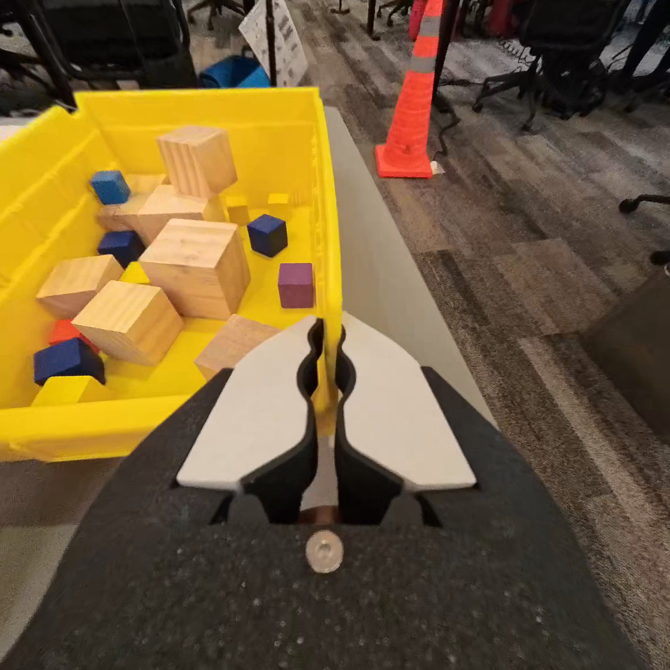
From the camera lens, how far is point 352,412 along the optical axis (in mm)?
79

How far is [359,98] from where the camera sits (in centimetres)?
231.3

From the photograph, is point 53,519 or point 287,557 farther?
point 53,519

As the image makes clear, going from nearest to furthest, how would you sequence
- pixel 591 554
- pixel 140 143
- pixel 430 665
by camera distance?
pixel 430 665 → pixel 140 143 → pixel 591 554

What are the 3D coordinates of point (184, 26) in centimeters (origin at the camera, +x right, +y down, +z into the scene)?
(-66.4, -135.9, 136.0)

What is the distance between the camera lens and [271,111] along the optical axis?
0.919 ft

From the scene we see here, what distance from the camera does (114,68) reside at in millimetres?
1303

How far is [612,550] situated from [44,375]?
1145 millimetres

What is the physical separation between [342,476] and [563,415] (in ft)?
3.752

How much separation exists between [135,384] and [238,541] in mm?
186

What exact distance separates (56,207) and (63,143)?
0.188ft

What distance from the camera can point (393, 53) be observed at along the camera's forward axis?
3002 mm

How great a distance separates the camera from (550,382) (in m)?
1.016

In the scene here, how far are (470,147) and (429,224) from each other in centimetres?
88.0

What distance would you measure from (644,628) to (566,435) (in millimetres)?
421

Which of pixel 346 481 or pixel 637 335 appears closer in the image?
pixel 346 481

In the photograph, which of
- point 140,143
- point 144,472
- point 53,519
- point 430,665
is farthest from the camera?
point 140,143

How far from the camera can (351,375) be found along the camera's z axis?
9.3 centimetres

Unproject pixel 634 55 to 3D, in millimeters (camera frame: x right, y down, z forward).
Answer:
(2283, -2132, 2425)

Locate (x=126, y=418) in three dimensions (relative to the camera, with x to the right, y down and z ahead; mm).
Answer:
(-91, 37, 131)

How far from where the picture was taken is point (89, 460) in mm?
188

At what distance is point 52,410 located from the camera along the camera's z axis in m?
0.130

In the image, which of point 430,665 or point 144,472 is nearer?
point 430,665
